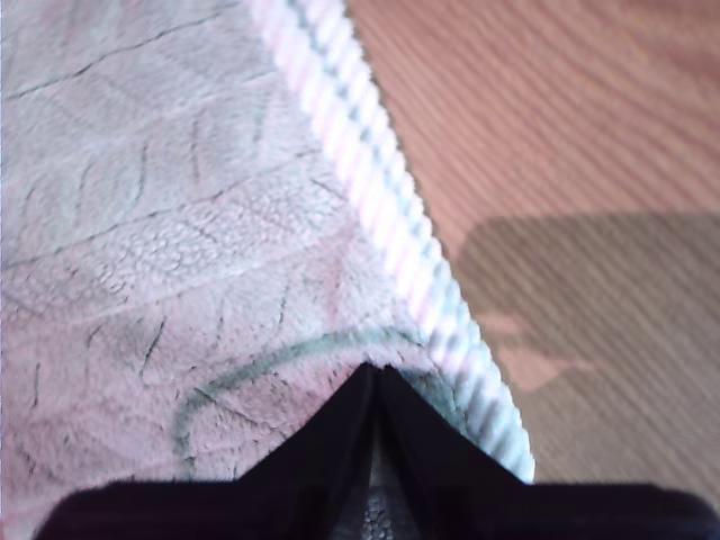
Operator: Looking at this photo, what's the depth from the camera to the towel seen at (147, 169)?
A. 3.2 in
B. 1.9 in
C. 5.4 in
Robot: C
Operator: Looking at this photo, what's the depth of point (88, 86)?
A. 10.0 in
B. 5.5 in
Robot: B
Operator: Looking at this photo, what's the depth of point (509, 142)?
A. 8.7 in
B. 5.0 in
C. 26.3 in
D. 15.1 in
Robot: B
